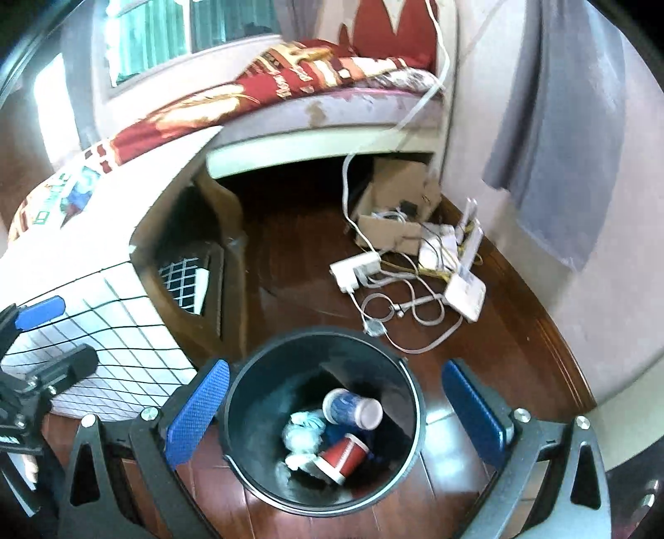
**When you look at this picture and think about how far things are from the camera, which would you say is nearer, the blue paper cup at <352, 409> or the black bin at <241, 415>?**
the black bin

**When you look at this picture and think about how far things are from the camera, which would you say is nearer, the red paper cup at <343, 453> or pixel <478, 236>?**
the red paper cup at <343, 453>

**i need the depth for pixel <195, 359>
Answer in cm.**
26.7 cm

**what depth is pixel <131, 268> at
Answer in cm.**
16.6 cm

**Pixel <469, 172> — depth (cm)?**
70.5 cm

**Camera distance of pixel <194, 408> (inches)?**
2.9 in

